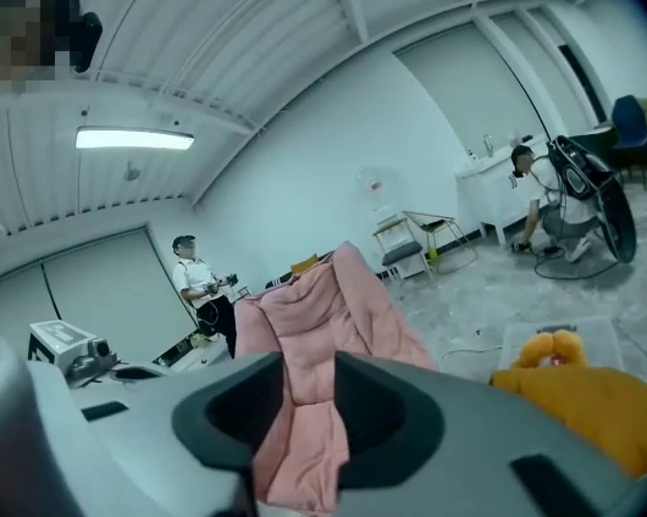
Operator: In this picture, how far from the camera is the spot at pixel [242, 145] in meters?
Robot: 2.26
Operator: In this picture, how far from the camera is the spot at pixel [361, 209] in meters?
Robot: 2.19
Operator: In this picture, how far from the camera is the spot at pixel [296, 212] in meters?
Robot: 2.46
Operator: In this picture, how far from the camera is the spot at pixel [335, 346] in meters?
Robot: 0.68
